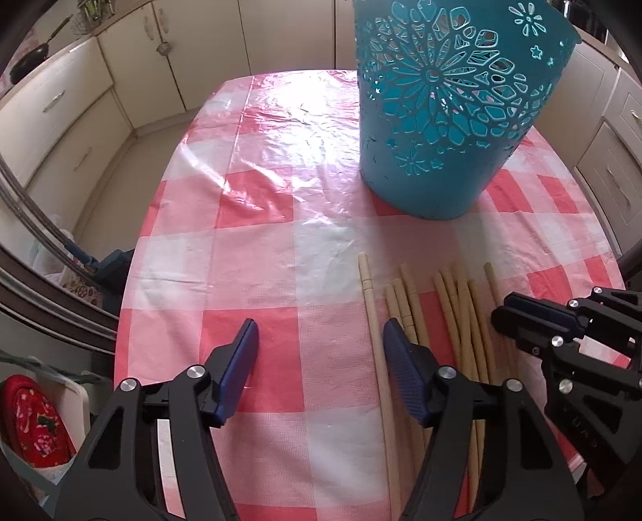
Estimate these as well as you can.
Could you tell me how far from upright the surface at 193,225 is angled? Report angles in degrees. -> Approximately 90 degrees.
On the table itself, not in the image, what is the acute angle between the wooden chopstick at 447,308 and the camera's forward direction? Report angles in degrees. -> Approximately 6 degrees.
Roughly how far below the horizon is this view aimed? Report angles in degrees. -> Approximately 62 degrees.
